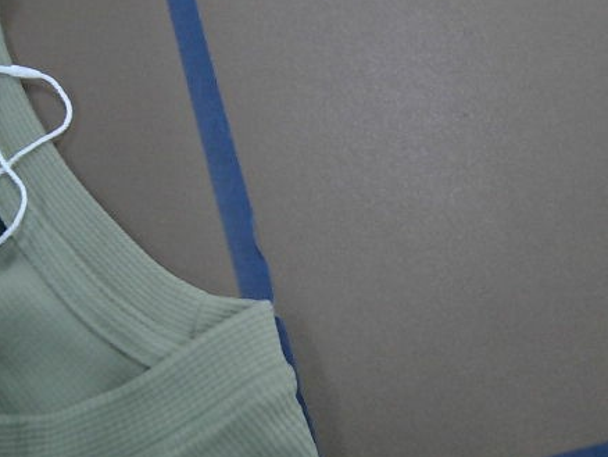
The point at (40,72) lies at roughly 22 centimeters from the camera.
Of the point at (449,379) and the point at (100,156), nearest the camera position is the point at (449,379).
The distance from the camera to the point at (233,409) is 17 centimeters.
The distance between the lens and the point at (279,234) is 20 centimeters.
Measured from the camera, the point at (145,132) is 21 centimeters away.
The distance from the camera to the point at (139,263) comes out to 19 centimeters.
